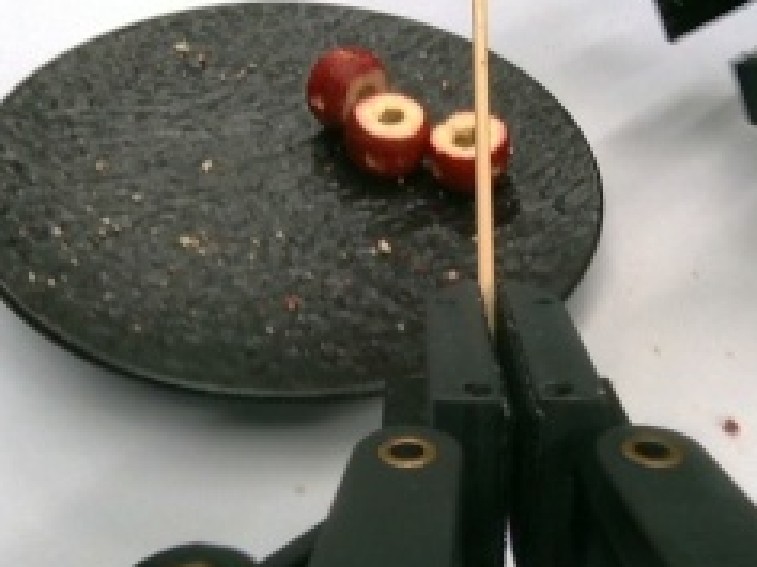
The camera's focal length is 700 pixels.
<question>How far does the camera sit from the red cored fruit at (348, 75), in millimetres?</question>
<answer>250 millimetres.</answer>
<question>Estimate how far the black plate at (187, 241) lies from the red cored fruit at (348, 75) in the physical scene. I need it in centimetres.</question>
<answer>8.5 centimetres.</answer>
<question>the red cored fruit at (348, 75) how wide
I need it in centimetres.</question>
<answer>2.9 centimetres.</answer>
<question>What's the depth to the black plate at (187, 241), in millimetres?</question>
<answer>219 millimetres.</answer>
